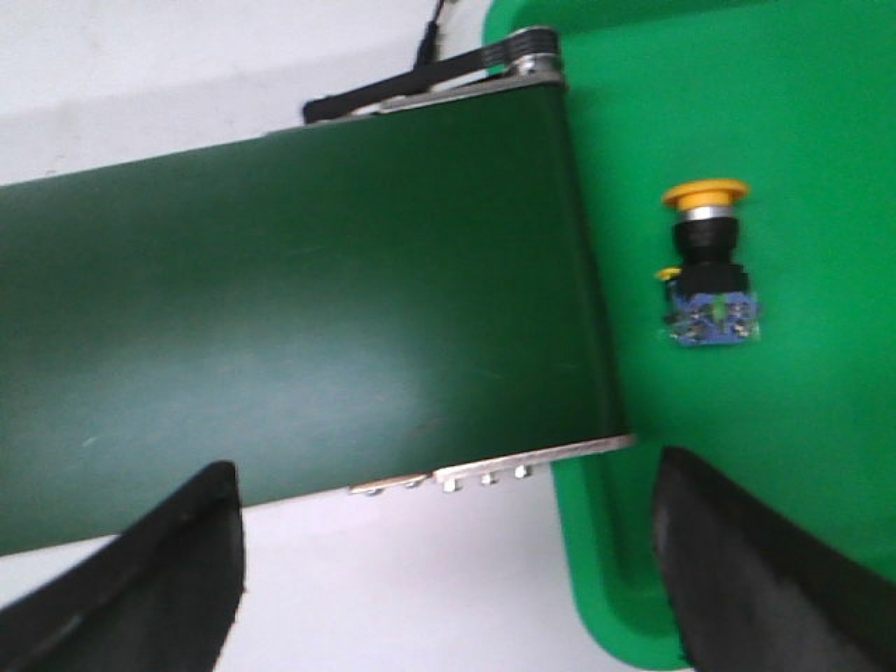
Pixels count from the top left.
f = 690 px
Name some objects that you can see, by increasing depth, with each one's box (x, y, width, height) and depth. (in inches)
black yellow electronic component: [657, 179, 102, 167], 12.3 in
green tray: [486, 0, 410, 669], 14.1 in

